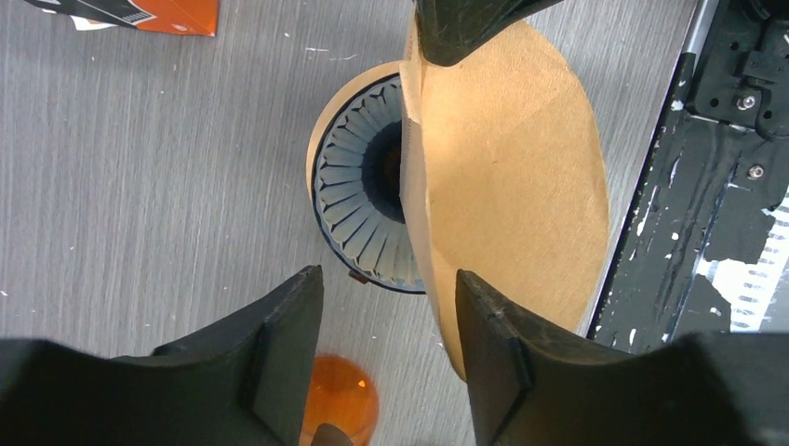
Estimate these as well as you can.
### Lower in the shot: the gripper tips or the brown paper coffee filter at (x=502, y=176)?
The gripper tips.

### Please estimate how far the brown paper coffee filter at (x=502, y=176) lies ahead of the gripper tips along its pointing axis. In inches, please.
Around 1.2 in.

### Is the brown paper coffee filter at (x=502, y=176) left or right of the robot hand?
Right.

